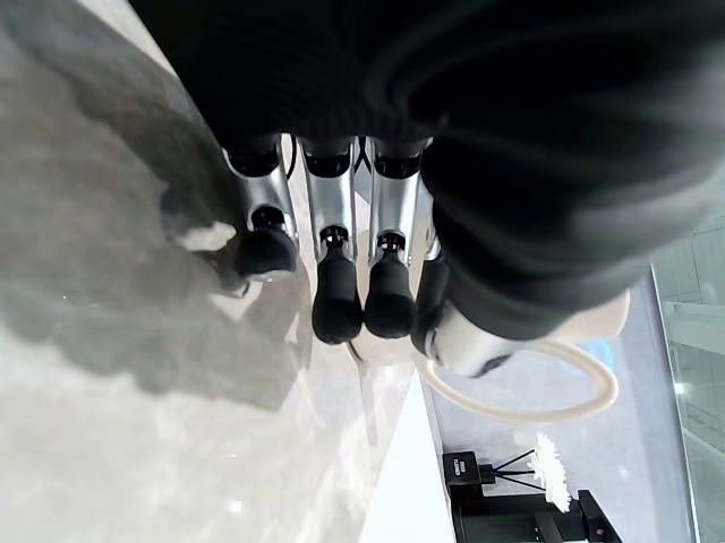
[request] For this image, determine the depth of point (276,88). I need it in millimetres. Reply in plain English.
[reply] Somewhere near 68 mm.
[request] which one closer to camera, point (344,286) or point (312,506)? Reply in plain English.
[reply] It's point (344,286).
[request] Distance from point (276,88) to point (239,375) (millimetres)? Reply in plain English.
[reply] Around 92 mm, point to point.
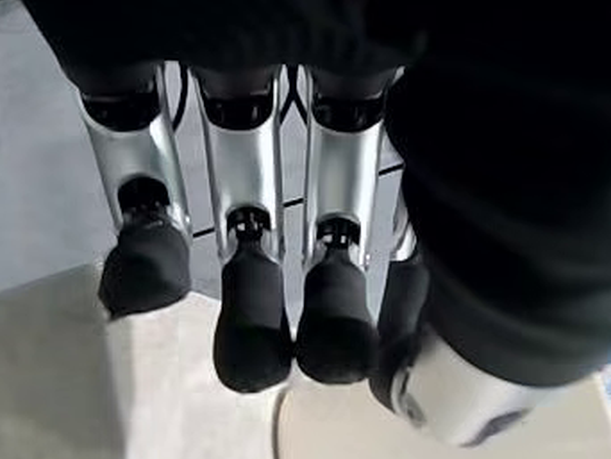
[request] For this image, determine the depth of point (259,306). I need it in millimetres. Reply in plain English.
[reply] Somewhere near 133 mm.
[request] which one closer to camera, point (261,116) or point (224,443)? Reply in plain English.
[reply] It's point (261,116).
[request] Distance from point (259,306) to point (50,361) (millimetres)? Reply in plain English.
[reply] Around 77 mm, point to point.
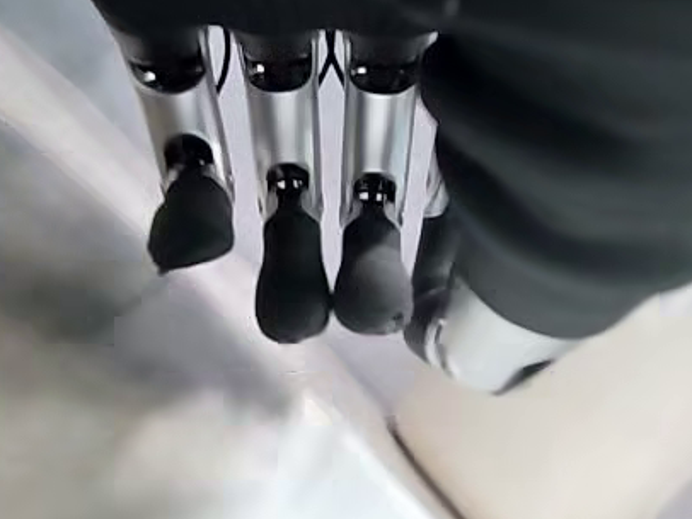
[request] For this image, determine the depth of point (542,271). I need it in millimetres. Reply in plain English.
[reply] Somewhere near 80 mm.
[request] which one closer to camera, point (420,5) or point (171,169)? Reply in plain English.
[reply] It's point (420,5).
[request] Distance from point (542,271) to point (108,380) (millimetres)? Reply in plain English.
[reply] Around 97 mm, point to point.
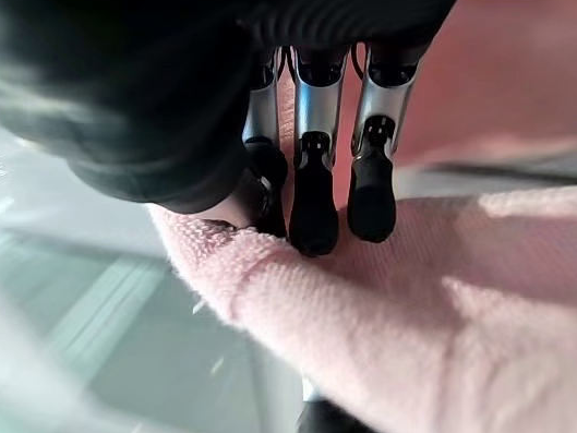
[request] For this image, determine the depth of point (392,137). I need it in millimetres. Reply in plain English.
[reply] Somewhere near 137 mm.
[request] which one closer to camera, point (437,243) or point (271,264)? Reply in plain English.
[reply] It's point (271,264).
[request] Distance from point (519,328) to point (437,243) (millimetres)? Reply in plain English.
[reply] Around 41 mm, point to point.
